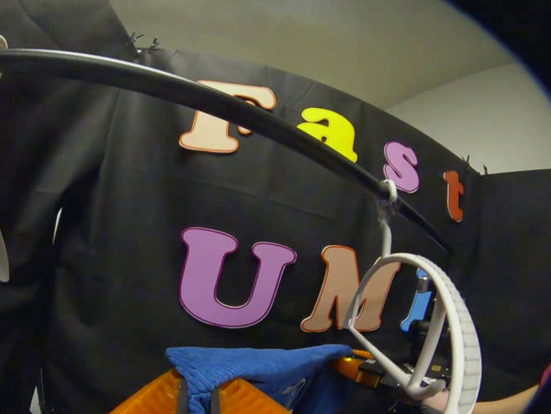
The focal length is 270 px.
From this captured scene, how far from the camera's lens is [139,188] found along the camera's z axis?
618 mm

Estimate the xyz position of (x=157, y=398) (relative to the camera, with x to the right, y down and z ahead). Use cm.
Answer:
(-4.5, 9.4, 7.7)

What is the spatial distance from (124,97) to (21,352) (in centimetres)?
87.8

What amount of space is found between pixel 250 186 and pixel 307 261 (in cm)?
28.2

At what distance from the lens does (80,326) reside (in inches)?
19.02

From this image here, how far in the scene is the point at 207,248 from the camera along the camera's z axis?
0.637 metres

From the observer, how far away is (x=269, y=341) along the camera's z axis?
657 millimetres

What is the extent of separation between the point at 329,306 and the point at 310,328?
9.1cm

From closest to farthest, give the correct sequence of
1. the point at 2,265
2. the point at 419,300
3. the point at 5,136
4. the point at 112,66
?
the point at 112,66, the point at 2,265, the point at 5,136, the point at 419,300

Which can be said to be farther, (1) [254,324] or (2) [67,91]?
(1) [254,324]

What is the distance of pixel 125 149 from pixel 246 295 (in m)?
0.559

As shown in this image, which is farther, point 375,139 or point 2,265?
point 375,139

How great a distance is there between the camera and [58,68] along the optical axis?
7.7cm

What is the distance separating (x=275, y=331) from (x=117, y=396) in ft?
1.750

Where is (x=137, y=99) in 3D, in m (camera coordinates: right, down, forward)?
(-0.373, -0.382, 0.646)

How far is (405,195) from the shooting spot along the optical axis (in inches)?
35.55

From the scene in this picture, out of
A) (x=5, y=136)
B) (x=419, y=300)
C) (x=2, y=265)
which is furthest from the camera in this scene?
(x=419, y=300)

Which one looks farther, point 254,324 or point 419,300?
point 419,300

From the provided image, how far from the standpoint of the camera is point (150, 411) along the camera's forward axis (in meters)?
0.065

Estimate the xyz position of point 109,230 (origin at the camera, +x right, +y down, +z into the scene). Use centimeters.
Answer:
(-41.8, 5.8, 57.2)

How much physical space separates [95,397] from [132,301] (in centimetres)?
40.9

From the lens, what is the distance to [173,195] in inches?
25.42

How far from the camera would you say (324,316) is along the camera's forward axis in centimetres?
70.6
